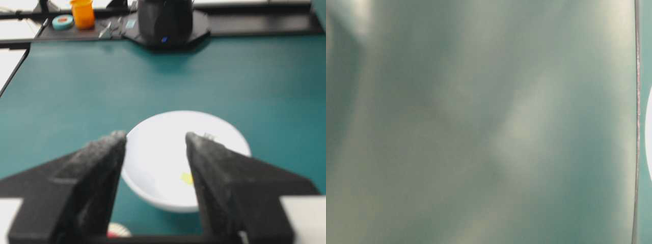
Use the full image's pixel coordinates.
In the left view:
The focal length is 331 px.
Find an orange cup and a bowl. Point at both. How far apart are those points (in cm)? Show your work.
Orange cup: at (82, 13), depth: about 78.6 cm
Bowl: at (168, 152), depth: about 44.1 cm
Offset across the image: about 36.2 cm
Depth offset = 78.6 - 44.1 = 34.5 cm
Straight-line distance = sqrt(offset across the image^2 + depth offset^2) = sqrt(36.2^2 + 34.5^2) = 50.0 cm
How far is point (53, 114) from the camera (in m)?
0.545
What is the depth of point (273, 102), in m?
0.551
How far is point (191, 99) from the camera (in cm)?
56.3
